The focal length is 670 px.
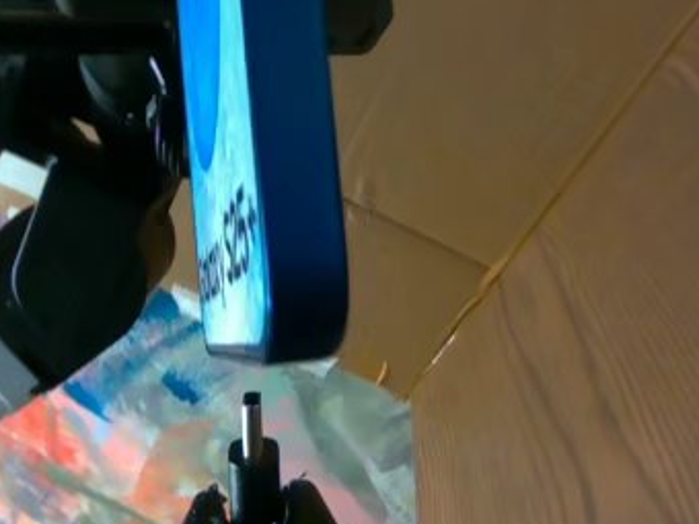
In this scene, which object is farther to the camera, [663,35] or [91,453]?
[91,453]

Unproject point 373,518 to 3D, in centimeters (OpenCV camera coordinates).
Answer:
(3.4, 38.3, 99.4)

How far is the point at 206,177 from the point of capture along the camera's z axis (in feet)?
0.317

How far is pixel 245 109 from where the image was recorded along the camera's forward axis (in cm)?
6.0

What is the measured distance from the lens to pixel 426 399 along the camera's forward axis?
2.703 feet

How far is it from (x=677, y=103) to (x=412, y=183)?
0.830 ft

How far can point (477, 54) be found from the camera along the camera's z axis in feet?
2.306

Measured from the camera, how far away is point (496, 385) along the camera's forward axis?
677 mm

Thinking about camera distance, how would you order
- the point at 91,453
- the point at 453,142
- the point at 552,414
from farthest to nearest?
1. the point at 91,453
2. the point at 453,142
3. the point at 552,414

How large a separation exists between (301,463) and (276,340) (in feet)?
3.102

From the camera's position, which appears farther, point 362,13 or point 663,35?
point 663,35

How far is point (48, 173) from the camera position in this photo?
0.213 metres

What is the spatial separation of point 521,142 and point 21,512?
97.1 cm

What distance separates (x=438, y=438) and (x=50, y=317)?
0.579 meters

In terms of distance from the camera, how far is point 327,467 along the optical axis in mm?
958

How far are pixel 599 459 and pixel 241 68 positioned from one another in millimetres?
486

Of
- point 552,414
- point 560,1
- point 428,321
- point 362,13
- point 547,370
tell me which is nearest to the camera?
point 362,13

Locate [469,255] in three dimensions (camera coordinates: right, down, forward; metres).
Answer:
(0.133, -0.006, 0.796)

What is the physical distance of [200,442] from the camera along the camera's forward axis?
0.955m

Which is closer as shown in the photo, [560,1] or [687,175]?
[687,175]

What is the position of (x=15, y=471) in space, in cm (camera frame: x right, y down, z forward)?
(-54.7, 34.5, 100.9)

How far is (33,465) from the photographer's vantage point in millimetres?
1001

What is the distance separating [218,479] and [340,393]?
0.253 metres
